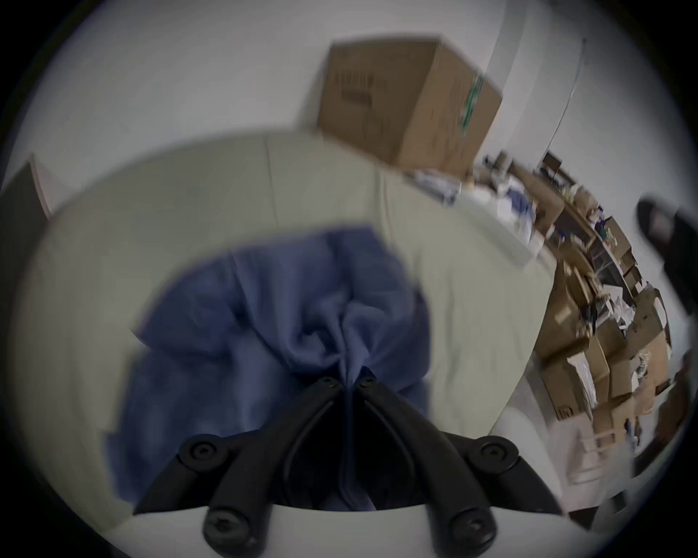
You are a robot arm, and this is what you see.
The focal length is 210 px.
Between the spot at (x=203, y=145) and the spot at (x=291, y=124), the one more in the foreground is the spot at (x=203, y=145).
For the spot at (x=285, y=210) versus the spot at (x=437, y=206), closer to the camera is the spot at (x=285, y=210).
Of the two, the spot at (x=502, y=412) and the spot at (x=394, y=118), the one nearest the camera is the spot at (x=502, y=412).
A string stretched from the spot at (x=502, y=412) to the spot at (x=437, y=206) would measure 46 centimetres.
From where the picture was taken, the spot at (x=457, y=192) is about 53 centimetres away.
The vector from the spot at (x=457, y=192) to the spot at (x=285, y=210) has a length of 51 centimetres.
